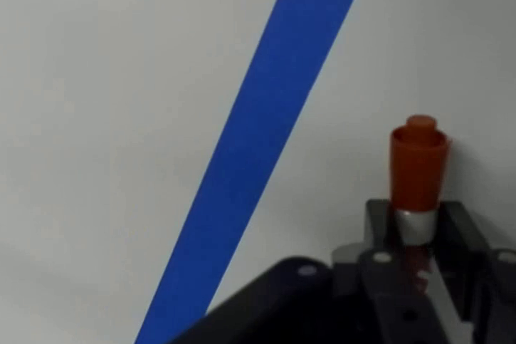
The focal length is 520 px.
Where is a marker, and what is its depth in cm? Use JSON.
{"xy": [418, 169], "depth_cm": 14.6}
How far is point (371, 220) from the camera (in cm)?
15.5
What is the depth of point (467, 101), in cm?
17.1
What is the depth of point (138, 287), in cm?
22.6
